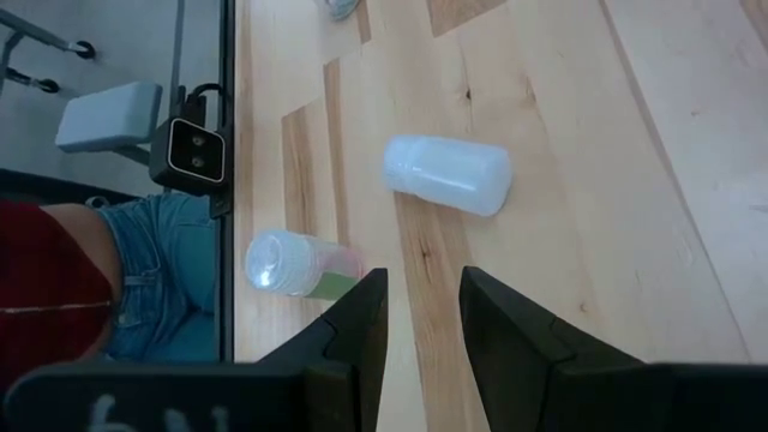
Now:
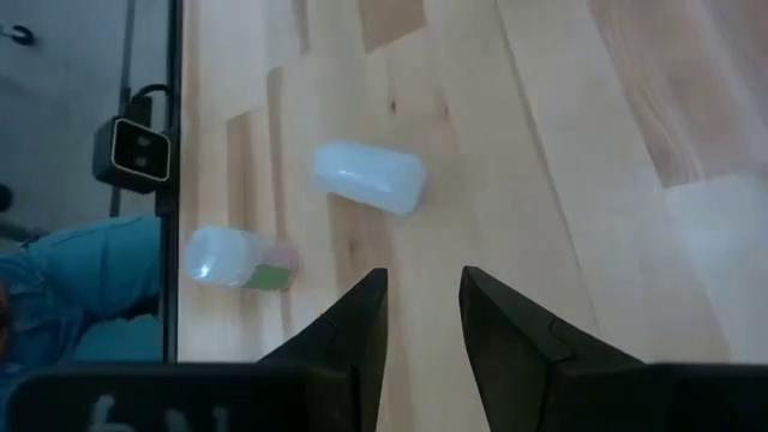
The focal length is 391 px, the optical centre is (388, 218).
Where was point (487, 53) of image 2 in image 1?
[582, 28]
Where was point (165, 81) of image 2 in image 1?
[218, 79]
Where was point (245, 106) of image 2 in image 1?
[301, 101]
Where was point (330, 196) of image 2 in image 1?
[398, 195]
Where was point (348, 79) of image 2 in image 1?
[414, 67]
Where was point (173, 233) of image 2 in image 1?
[228, 236]
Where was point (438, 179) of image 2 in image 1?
[526, 175]
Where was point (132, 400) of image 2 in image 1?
on the gripper
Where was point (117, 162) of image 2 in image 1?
[173, 163]
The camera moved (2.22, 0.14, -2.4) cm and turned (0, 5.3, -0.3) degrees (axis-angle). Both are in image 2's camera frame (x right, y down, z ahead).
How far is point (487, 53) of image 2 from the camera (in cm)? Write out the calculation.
Match in image 1: (582, 28)
Lens distortion: small
Without the rotation = (582, 28) rotated by (0, -5.3, 0.3) degrees = (540, 36)
Disparity in x = 540 − 487 = 53 px
Pixels from centre = 540 − 388 = 152 px
Depth = (focal length × move right − pixels from centre × move ahead) / disparity = (391 × 2.22 − 152 × (-2.4)) / 53 = (868.02 − (-364.8)) / 53 = 1232.82 / 53 = 23.3 cm
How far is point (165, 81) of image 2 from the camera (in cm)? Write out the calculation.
Match in image 1: (218, 79)
Lens distortion: small
Without the rotation = (218, 79) rotated by (0, -5.3, 0.3) degrees = (174, 72)
Disparity in x = 174 − 165 = 9 px, too small to triangulate
Estimated depth ≈ 37.1 cm
